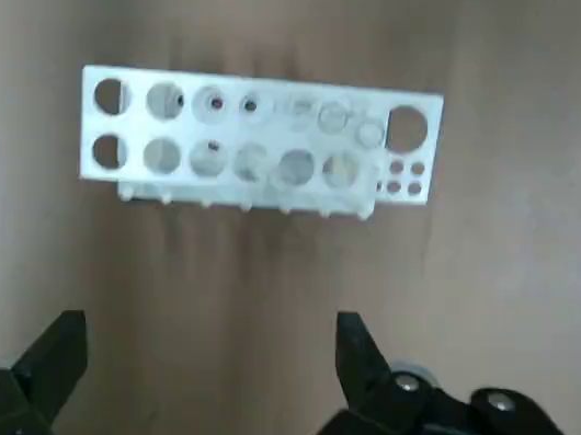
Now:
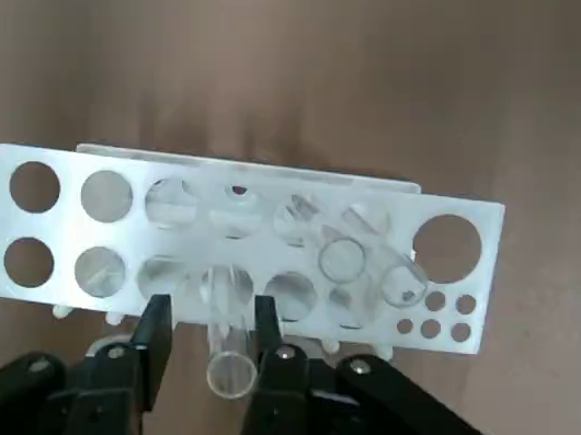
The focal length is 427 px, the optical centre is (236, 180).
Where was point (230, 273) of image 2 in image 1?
[254, 152]
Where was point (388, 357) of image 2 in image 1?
[367, 213]
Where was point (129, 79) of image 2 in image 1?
[159, 22]
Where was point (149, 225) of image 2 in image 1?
[196, 120]
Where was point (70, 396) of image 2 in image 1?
on the gripper
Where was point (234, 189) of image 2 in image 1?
[253, 93]
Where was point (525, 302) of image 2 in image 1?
[471, 188]
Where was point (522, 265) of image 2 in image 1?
[469, 159]
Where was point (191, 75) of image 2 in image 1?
[208, 16]
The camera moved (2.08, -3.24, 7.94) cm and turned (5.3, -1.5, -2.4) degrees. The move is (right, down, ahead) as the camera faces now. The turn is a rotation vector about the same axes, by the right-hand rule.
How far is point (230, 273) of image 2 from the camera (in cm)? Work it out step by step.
Same point in image 1: (254, 152)
Lens distortion: small
Corrected for the turn = (254, 152) rotated by (-5.3, 1.5, 2.4) degrees = (266, 193)
Shift in y = 193 - 273 = -80 px
Pixels from centre = 193 - 180 = 13 px
Depth = (focal length * move down - pixels from centre * move ahead) / shift = (427 * (-3.24) - 13 * 7.94) / (-80) = (-1383.48 - 103.22) / (-80) = -1486.7 / (-80) = 18.6 cm
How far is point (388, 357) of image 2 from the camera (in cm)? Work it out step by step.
Same point in image 1: (367, 213)
Lens distortion: small
Corrected for the turn = (367, 213) rotated by (-5.3, 1.5, 2.4) degrees = (379, 259)
Shift in y = 259 - 357 = -98 px
Pixels from centre = 259 - 180 = 79 px
Depth = (focal length * move down - pixels from centre * move ahead) / shift = (427 * (-3.24) - 79 * 7.94) / (-98) = (-1383.48 - 627.26) / (-98) = -2010.74 / (-98) = 20.5 cm
